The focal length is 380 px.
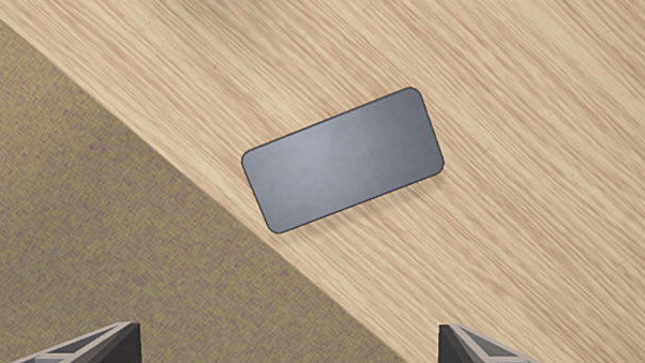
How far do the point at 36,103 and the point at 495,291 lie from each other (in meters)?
1.41

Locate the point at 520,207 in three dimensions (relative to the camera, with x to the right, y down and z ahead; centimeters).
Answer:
(16.3, 2.1, 32.0)

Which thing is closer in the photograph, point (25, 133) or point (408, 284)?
point (408, 284)

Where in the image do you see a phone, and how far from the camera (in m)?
[343,161], 0.305 m

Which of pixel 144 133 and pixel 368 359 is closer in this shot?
pixel 144 133

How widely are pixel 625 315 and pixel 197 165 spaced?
38.5cm

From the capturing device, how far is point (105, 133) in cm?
121.1

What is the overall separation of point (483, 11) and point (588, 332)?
285mm

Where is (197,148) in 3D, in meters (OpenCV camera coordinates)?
(-0.102, -0.027, 0.311)

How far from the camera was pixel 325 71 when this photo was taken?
304 mm

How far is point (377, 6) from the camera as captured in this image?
0.30 metres

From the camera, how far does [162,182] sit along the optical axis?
1233 millimetres

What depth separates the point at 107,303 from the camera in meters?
1.29

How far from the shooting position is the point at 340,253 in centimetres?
32.4

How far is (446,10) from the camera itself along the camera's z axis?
0.980ft

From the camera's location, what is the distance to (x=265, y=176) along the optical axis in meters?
0.31

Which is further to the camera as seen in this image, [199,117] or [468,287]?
[468,287]

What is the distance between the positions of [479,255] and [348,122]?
158 millimetres
